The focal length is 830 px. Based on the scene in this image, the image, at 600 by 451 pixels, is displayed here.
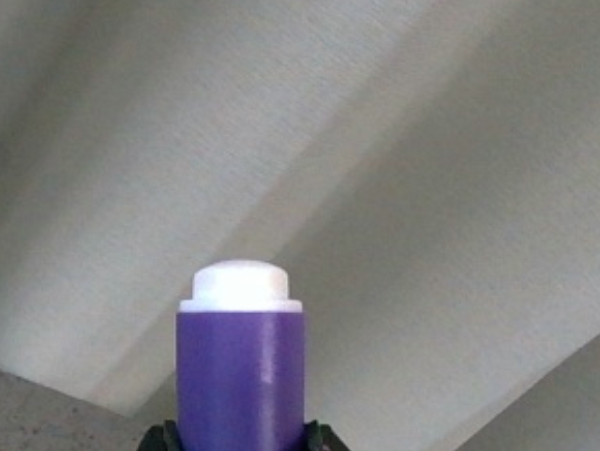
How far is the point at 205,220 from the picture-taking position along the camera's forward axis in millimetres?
300

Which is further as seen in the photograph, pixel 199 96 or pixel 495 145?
pixel 495 145

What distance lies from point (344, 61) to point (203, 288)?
0.192 m

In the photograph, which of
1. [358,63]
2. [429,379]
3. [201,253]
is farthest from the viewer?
[429,379]

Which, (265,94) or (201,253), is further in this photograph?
(201,253)

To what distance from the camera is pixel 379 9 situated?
267mm

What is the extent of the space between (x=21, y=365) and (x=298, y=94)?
162 millimetres

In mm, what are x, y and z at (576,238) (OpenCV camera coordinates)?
(109, 6, 355)

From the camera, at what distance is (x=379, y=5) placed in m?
0.266

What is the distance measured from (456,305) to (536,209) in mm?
52

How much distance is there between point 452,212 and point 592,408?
157 mm

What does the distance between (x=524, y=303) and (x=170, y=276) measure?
0.153 metres

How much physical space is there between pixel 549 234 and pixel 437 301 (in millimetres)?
53

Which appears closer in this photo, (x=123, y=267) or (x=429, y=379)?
(x=123, y=267)

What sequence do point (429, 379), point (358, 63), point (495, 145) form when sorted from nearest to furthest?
1. point (358, 63)
2. point (495, 145)
3. point (429, 379)

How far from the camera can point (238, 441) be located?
3.43 inches

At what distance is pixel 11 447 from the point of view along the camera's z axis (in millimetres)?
290

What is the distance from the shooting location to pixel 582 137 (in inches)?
13.63

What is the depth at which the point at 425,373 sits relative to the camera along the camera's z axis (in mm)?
385

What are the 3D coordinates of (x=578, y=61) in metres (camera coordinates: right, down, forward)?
(0.104, -0.062, 0.341)

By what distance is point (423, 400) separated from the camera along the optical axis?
388mm

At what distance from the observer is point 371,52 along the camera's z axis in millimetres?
275

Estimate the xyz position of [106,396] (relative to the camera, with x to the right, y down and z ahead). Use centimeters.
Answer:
(-8.3, 7.4, 34.7)
